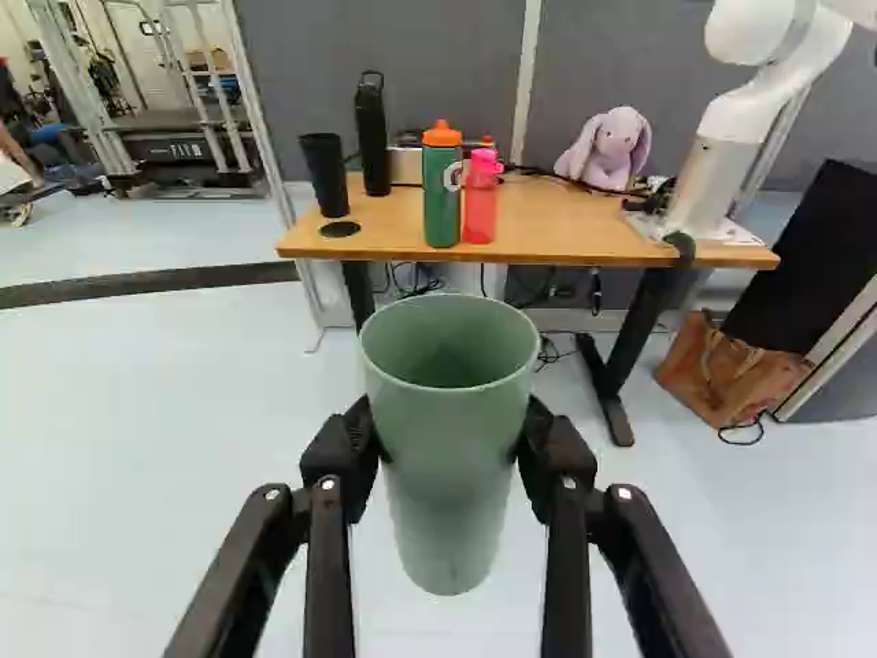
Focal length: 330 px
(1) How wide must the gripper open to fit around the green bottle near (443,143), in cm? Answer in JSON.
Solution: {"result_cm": 6.6}
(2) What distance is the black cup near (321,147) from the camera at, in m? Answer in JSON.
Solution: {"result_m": 0.690}
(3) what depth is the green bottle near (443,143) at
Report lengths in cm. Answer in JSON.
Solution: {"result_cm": 55.2}
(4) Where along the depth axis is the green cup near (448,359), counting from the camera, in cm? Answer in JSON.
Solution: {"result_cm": 19.0}
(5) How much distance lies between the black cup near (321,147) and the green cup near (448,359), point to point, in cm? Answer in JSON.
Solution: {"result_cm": 70.9}
